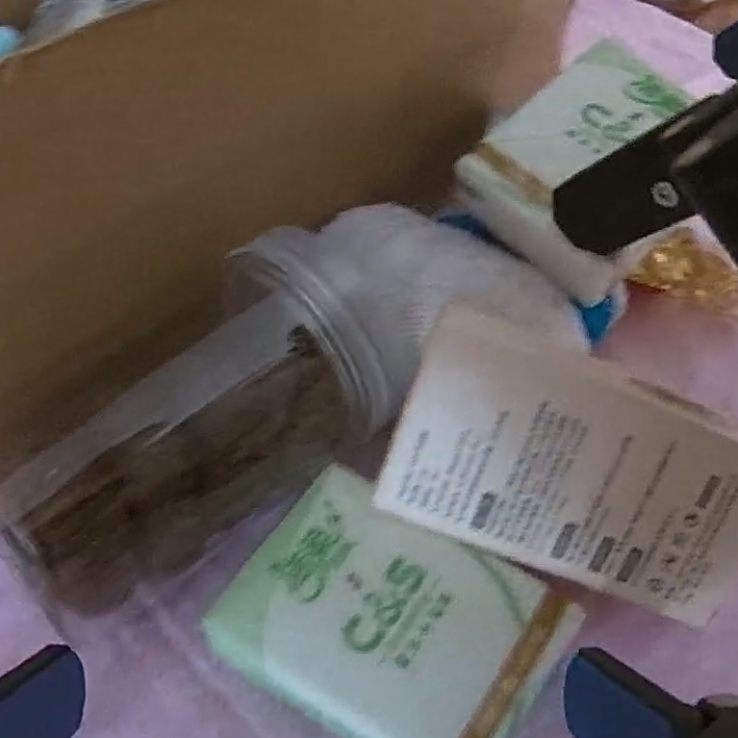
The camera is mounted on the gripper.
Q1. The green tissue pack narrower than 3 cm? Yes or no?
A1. no

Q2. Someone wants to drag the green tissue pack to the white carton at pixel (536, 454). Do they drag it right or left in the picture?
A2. right

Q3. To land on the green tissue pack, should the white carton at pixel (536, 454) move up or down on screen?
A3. down

